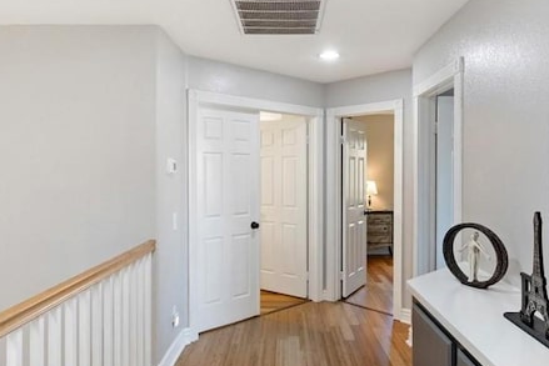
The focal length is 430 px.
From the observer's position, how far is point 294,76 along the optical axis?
4441mm

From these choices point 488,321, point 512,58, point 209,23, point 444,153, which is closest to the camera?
point 488,321

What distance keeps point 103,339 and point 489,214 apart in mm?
2060

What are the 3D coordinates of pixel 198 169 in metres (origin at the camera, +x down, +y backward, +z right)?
(-0.12, -3.81, -0.66)

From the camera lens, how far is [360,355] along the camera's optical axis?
3.30 m

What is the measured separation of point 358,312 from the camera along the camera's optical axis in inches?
171

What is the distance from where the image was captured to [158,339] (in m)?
2.96

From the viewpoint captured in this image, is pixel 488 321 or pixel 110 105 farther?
pixel 110 105

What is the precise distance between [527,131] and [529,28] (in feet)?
1.44

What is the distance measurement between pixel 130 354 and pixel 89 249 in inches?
31.9

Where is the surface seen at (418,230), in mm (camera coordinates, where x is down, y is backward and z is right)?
(397, -3571, 1202)

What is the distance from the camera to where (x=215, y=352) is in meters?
3.42

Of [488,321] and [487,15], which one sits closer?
[488,321]

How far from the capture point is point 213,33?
10.2 feet

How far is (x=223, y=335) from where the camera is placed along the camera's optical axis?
12.5 ft

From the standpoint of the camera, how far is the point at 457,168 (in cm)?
268

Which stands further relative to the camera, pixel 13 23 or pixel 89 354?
pixel 13 23

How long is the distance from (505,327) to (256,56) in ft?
9.61

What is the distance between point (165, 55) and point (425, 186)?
2.27 metres

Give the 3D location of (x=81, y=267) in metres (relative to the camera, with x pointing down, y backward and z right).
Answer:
(0.57, -2.94, -1.28)

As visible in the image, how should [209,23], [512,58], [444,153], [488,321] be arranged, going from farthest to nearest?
[444,153], [209,23], [512,58], [488,321]

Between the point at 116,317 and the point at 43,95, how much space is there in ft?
5.42

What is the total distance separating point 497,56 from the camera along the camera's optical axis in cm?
213
